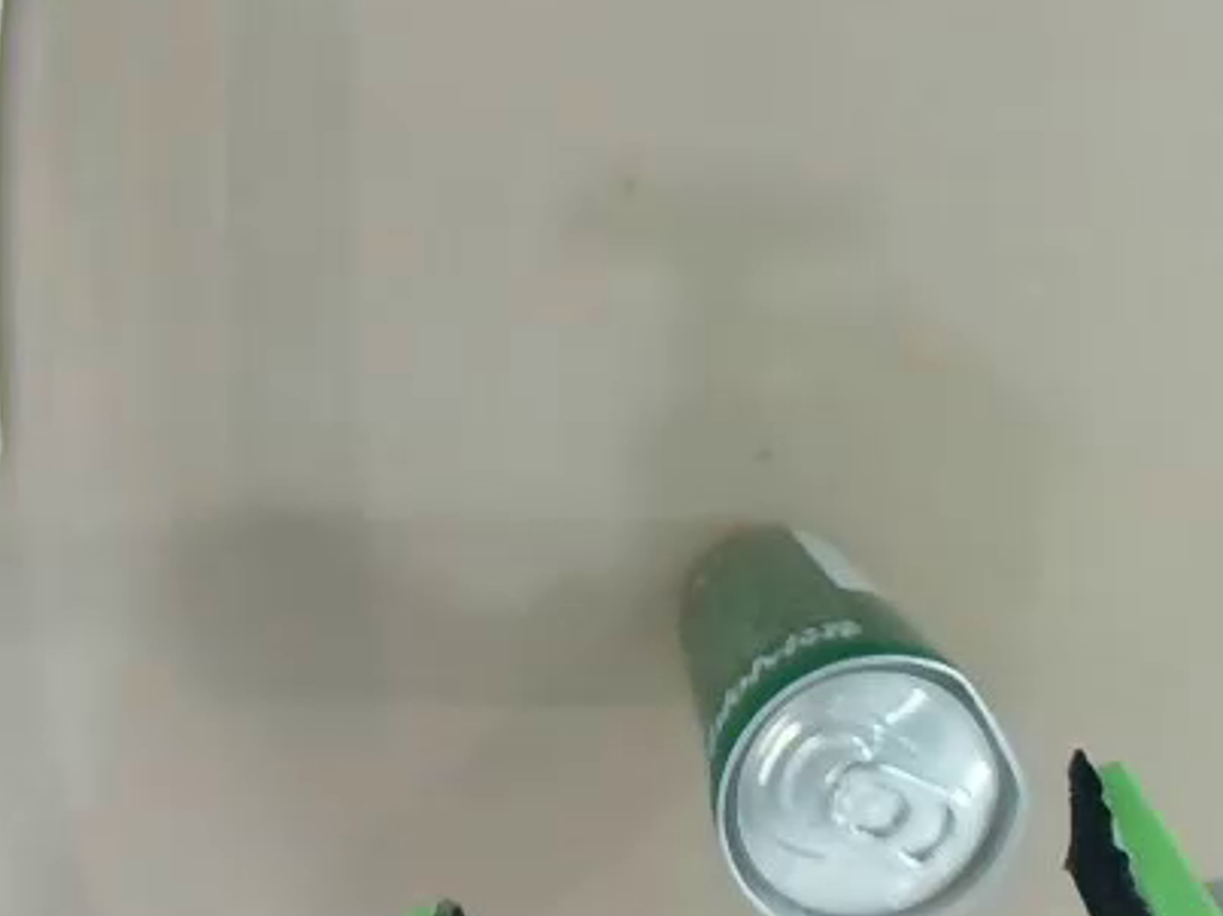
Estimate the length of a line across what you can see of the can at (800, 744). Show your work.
Real size ≈ 4.3 cm
Edge pixels: (711, 789), (953, 668)
Apparent size = √((953 − 711)² + (789 − 668)²) = 271 px
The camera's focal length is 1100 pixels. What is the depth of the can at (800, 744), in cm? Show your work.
Depth = focal length × real size / apparent size = 1100 × 4.3 / 271 = 17.5 cm
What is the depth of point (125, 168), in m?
0.26
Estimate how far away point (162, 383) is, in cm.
27.4
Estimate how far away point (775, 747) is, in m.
0.17
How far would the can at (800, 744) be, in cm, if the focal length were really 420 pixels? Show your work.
Depth = focal length × real size / apparent size = 420 × 4.3 / 271 = 6.7 cm
